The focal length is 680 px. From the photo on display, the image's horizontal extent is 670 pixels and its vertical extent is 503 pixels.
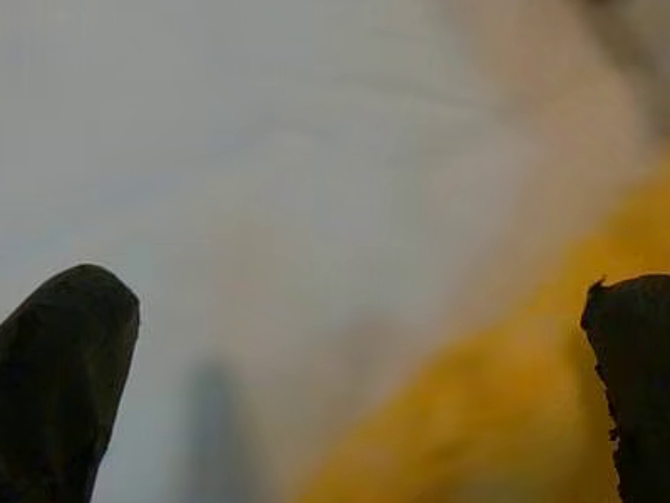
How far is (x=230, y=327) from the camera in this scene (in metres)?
0.15

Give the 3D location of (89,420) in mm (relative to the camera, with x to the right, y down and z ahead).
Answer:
(-29, 20, 79)

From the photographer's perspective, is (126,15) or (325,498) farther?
(126,15)

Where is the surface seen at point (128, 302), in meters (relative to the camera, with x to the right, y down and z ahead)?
(-0.030, 0.008, 0.100)

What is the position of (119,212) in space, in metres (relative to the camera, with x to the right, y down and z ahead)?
(-0.050, -0.009, 0.158)

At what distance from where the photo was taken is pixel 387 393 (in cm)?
14.0

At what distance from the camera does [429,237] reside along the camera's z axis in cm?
15.2

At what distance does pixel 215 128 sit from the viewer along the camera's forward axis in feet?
0.54

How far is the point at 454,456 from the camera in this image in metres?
0.13

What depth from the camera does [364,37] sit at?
0.17 m

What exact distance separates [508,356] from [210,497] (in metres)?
0.07

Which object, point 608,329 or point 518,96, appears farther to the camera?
point 518,96

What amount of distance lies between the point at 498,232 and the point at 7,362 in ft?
0.35

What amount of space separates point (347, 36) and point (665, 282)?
106 millimetres

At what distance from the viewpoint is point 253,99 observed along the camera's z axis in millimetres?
167

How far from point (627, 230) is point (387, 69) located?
6.8 centimetres

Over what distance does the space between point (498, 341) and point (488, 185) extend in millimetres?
36

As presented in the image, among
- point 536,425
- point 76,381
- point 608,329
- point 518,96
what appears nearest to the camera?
point 76,381

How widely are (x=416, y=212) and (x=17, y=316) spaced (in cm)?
9.5

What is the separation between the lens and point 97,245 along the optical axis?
0.15 m

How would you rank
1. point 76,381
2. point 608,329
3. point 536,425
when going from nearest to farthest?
1. point 76,381
2. point 608,329
3. point 536,425

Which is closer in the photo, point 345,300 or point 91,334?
point 91,334

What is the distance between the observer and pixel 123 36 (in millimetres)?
174
